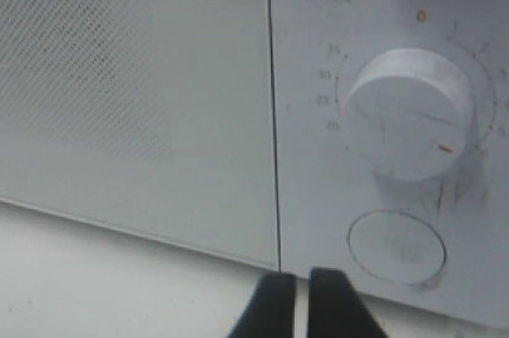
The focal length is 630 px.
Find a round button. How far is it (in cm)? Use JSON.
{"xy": [398, 248], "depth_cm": 22.8}
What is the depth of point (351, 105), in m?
0.18
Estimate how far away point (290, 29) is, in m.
0.19
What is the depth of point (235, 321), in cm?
25.8
